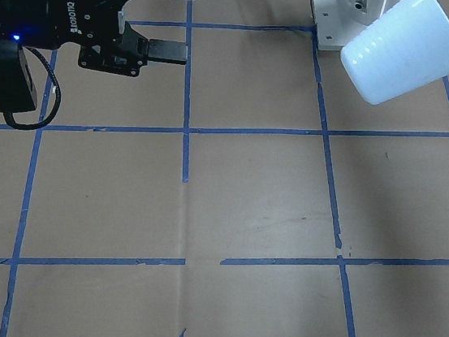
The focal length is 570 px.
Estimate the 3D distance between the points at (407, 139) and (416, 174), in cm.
7.1
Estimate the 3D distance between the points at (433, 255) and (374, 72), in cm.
50.0
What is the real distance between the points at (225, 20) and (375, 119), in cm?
34.9
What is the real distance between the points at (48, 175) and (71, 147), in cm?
6.4
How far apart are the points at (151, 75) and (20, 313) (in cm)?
46.6
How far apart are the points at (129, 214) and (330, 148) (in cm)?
35.5
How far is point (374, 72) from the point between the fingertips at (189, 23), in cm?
17.0
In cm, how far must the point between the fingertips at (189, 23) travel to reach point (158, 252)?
43.7
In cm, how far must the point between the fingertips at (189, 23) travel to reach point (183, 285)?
44.0
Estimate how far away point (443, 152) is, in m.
0.975
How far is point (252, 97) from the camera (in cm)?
100.9
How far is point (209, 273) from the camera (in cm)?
84.2
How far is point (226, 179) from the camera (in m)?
0.924
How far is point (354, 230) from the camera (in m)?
0.891
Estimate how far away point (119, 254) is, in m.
0.854
